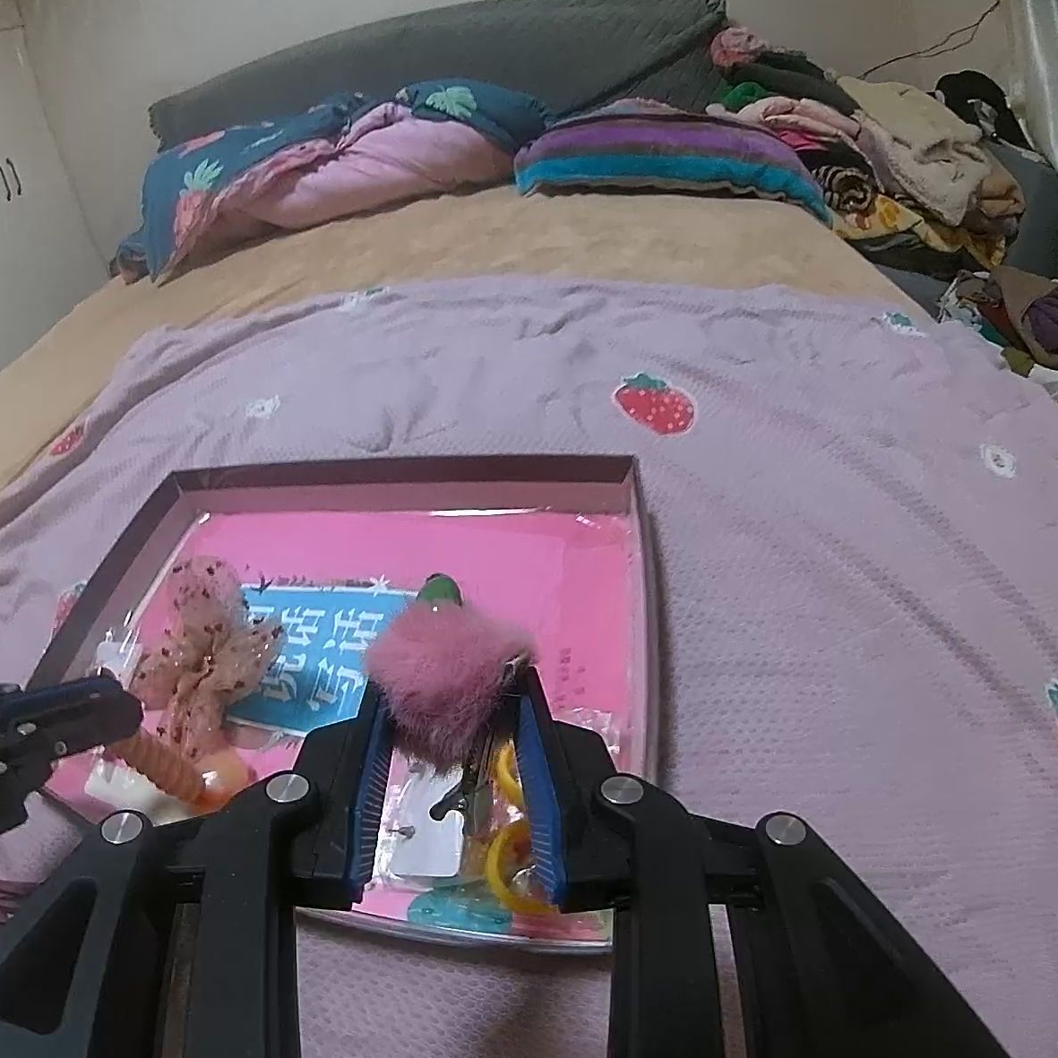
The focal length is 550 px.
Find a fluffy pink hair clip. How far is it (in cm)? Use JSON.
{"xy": [448, 666], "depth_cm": 10.7}
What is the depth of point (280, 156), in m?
0.93
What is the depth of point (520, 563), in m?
0.28
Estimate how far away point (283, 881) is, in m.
0.06
